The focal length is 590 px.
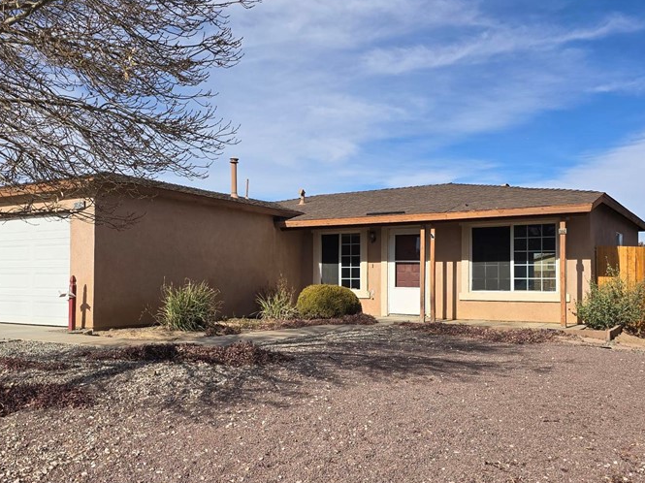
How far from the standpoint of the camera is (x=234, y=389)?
5.92 meters

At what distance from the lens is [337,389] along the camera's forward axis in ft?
19.8

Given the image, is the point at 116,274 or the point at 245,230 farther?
the point at 245,230

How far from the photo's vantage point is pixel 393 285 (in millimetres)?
15444

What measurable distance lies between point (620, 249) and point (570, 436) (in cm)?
923

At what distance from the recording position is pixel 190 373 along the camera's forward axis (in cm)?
650

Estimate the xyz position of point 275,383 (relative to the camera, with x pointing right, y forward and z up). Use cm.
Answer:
(-50, 621, -152)

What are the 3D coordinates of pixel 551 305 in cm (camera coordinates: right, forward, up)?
(496, 1342, -141)

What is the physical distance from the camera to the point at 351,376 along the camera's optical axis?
665 cm

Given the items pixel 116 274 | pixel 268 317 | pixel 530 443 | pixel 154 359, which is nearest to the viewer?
pixel 530 443

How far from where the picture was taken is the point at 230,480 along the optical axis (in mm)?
3704

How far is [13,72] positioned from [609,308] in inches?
437

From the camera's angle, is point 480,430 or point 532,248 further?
point 532,248

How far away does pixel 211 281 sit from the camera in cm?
1380

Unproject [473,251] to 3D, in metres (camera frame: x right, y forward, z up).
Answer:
(3.55, 14.49, -0.27)

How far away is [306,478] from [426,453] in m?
0.99

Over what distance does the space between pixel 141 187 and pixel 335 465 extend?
7274 millimetres

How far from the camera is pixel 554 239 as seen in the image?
44.5 feet

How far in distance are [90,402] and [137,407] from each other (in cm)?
49

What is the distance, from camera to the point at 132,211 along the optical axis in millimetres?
11505

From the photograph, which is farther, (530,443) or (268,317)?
(268,317)

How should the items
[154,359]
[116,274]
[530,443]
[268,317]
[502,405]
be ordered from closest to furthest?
[530,443] < [502,405] < [154,359] < [116,274] < [268,317]

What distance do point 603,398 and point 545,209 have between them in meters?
6.98
